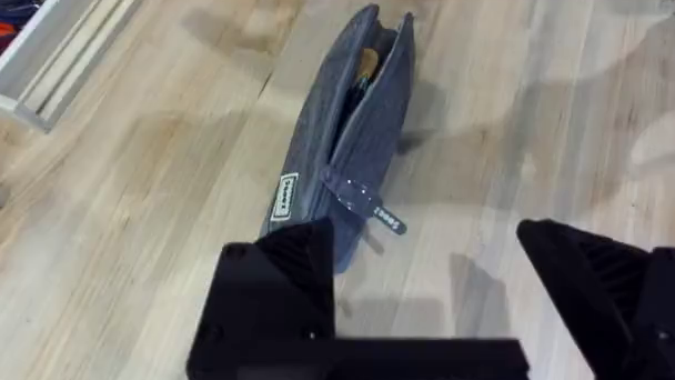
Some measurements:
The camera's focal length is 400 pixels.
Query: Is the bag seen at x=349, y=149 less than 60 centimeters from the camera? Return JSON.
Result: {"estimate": true}
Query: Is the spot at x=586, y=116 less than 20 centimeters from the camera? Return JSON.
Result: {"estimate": false}
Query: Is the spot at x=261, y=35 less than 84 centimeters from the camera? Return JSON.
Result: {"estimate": true}
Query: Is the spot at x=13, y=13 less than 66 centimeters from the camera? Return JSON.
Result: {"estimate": true}
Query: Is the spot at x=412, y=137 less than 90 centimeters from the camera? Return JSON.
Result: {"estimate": true}
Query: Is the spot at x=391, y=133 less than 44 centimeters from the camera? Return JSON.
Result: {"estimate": true}
